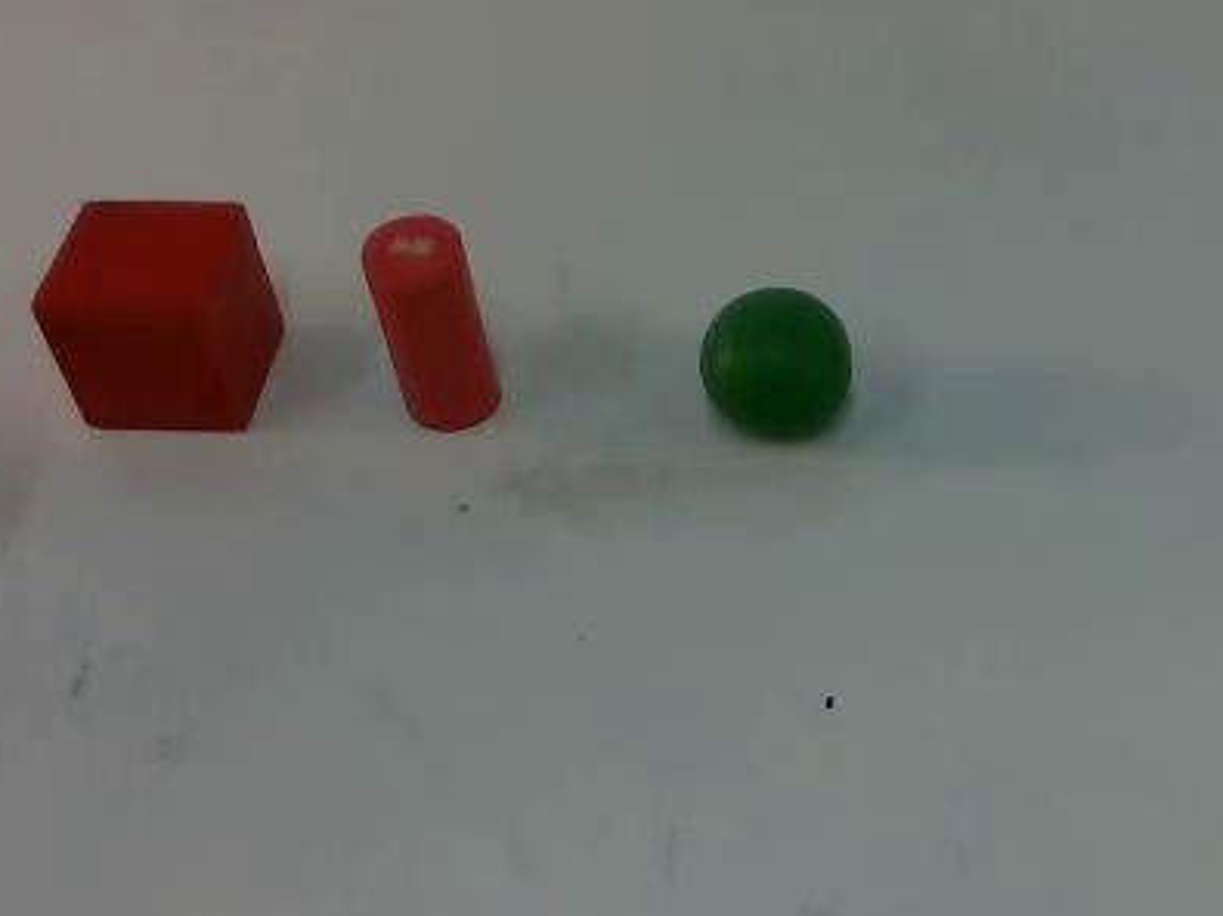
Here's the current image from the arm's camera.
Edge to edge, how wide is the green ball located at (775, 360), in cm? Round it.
Probably around 4 centimetres.
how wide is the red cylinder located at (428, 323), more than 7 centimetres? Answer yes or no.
no
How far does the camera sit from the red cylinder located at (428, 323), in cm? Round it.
Close to 54 centimetres.
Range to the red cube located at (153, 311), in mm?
Roughly 541 millimetres from the viewpoint.
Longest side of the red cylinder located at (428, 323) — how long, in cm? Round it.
7 centimetres.
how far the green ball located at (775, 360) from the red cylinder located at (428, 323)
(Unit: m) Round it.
My estimate is 0.10 metres.
